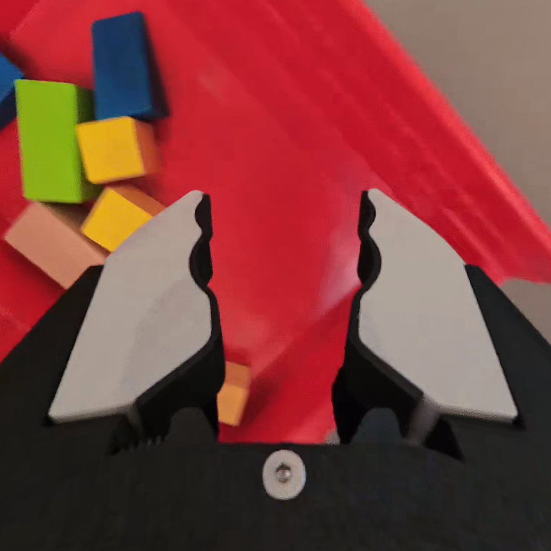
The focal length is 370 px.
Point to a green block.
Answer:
[51,140]

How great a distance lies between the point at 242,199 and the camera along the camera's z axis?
0.733 ft

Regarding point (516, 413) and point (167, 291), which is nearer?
point (516, 413)

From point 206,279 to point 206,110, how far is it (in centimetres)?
14.3

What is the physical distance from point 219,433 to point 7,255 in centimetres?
16.3

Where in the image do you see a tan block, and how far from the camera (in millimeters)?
(47,240), 201 millimeters

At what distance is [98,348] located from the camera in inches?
2.93

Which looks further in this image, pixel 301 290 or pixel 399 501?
pixel 301 290

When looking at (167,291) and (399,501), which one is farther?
(167,291)

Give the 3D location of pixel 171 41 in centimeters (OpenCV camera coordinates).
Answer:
(-6.0, -13.6, 19.4)

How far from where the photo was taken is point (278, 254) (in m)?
0.234

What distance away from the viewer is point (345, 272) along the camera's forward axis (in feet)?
0.781

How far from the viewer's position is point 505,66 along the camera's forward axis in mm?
199

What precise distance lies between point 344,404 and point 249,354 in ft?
0.224

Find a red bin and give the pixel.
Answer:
(278, 48)

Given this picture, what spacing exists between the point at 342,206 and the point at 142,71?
13.6cm

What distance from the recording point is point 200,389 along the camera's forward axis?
7.6 centimetres

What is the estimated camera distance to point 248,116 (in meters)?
0.207

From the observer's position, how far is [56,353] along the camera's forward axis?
0.243 feet

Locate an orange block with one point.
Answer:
(233,393)

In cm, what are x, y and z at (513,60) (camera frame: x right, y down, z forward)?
(14.4, -13.1, 19.8)
